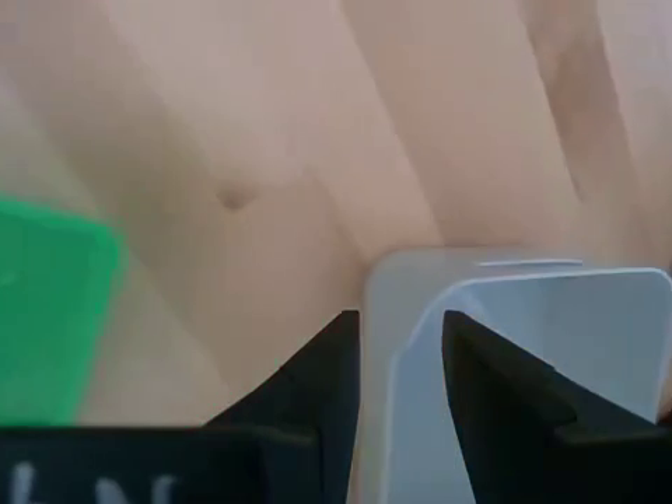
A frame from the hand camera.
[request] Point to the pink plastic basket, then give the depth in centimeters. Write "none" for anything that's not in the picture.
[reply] none
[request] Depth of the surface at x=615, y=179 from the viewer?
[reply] 28.3 centimetres
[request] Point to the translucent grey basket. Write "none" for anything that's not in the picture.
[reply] x=581, y=329
